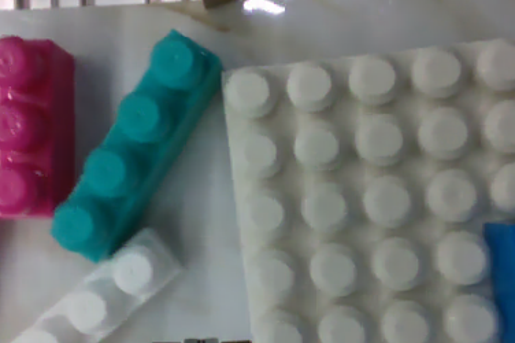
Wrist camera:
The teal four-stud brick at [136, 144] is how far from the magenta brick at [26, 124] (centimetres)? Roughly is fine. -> 6 cm.
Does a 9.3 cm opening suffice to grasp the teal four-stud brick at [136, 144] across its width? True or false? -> True.
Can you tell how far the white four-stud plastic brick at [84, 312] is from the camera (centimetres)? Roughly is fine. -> 33 cm.
